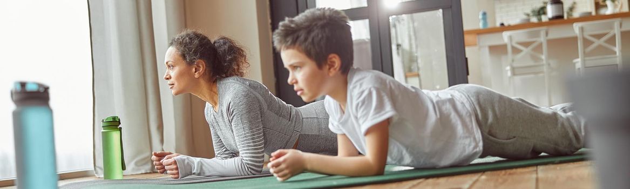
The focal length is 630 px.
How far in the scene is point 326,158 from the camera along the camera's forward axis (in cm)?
146

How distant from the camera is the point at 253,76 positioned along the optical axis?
12.7 ft

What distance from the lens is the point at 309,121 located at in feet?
7.60

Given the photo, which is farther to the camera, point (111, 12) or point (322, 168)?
point (111, 12)

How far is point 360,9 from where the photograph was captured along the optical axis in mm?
3930

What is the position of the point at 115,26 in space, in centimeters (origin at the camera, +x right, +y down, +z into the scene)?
(-104, -35, 330)

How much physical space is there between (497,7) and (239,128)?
732cm

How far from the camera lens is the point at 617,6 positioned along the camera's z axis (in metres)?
6.99

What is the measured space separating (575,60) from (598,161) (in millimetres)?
5610

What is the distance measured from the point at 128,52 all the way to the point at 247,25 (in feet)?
2.69

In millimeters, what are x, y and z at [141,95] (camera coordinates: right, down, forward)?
(-932, 7, 3398)

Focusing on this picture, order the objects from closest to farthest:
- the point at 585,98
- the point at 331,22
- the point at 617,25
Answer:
1. the point at 585,98
2. the point at 331,22
3. the point at 617,25

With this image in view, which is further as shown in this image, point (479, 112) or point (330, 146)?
point (330, 146)

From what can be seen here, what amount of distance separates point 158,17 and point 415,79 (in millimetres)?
1598

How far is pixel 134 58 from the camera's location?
336 centimetres

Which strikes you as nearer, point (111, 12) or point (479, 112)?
point (479, 112)

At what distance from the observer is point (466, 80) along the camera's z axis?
3.77 metres

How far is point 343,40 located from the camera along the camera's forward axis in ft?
4.79

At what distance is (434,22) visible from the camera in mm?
3812

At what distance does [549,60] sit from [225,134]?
5.16 meters

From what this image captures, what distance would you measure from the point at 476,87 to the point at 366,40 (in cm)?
220

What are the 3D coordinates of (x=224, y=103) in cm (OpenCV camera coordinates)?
(-28, 3, 200)

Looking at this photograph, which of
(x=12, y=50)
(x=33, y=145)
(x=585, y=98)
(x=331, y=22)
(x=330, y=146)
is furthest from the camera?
(x=12, y=50)
